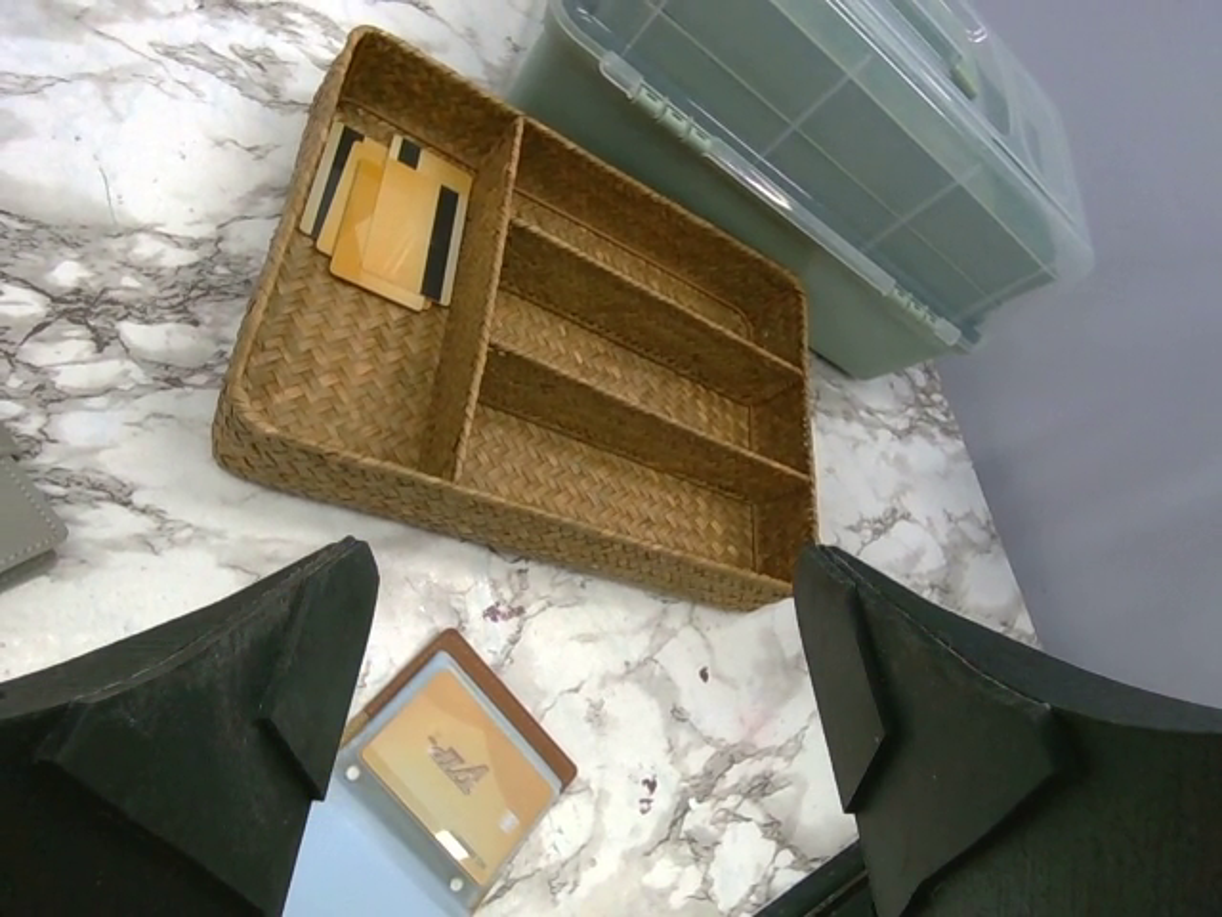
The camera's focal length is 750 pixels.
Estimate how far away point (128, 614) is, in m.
0.30
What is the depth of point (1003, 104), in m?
0.52
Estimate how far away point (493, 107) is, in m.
0.45
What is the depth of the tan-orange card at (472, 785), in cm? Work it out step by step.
Real span ≈ 8.7 cm
Edge pixels: (399, 709), (522, 837)
Span in pixels = √((522 − 399)² + (837 − 709)²) = 178 px
Depth = focal length × real span ÷ span in pixels = 750 × 8.7 ÷ 178 = 36.7 cm
